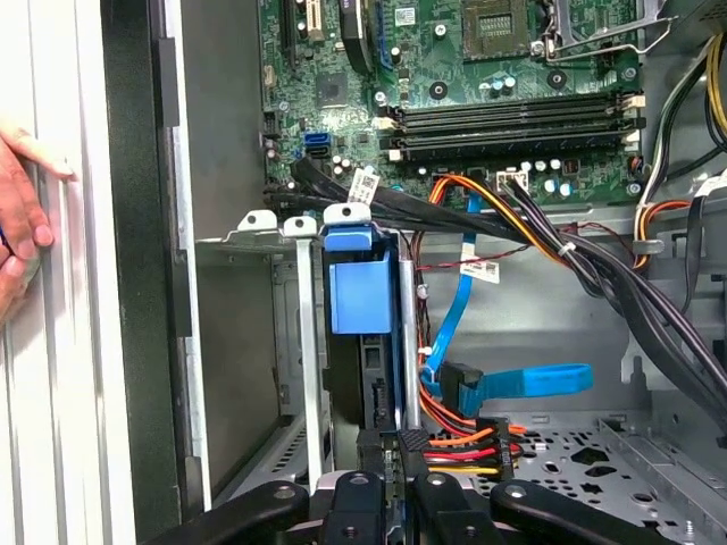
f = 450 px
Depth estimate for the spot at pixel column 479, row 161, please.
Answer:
28.8 cm
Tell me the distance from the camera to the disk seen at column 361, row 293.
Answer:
16.5 cm
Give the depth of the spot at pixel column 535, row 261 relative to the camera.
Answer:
30.9 cm
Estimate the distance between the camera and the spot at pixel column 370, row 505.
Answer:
10.0 cm
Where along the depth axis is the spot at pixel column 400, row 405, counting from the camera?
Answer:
17.7 cm
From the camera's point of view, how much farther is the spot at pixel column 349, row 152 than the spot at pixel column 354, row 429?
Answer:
13.2 cm
